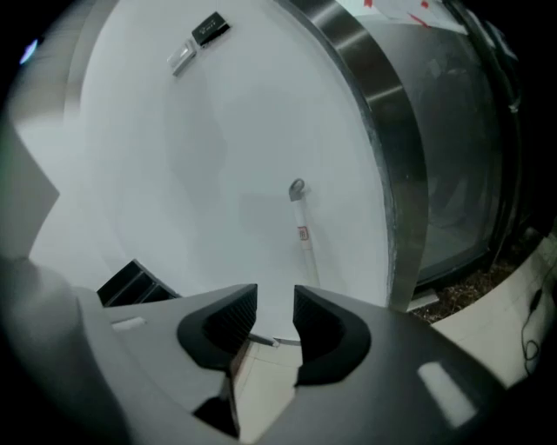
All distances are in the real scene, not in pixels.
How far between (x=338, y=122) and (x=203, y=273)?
68.4cm

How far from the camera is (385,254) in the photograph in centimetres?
27.4

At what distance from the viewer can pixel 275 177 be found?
0.868 ft

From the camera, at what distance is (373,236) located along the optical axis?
0.875 feet

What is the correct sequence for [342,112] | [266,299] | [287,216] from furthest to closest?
[266,299], [287,216], [342,112]

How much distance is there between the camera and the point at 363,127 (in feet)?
0.585

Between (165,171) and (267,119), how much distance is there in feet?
1.176

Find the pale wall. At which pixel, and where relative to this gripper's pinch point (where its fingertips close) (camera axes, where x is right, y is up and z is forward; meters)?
[218, 156], offset (-0.134, 0.202, 0.163)

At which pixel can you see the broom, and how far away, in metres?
(303, 234), 0.302 metres

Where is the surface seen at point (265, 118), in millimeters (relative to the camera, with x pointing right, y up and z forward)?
(-27, 196, 212)

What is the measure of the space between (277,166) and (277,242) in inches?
7.48

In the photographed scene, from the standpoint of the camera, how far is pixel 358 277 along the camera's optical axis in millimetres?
318

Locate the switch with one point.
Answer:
[196,39]

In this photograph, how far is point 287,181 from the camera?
0.262 m

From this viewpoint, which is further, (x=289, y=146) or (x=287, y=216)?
(x=287, y=216)

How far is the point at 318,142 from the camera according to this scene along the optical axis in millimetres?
213

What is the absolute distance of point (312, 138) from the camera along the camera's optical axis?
0.696 ft

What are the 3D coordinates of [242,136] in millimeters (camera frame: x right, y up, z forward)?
(-76, 174, 238)

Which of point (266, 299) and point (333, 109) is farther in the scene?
point (266, 299)

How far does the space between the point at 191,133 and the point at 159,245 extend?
0.623m
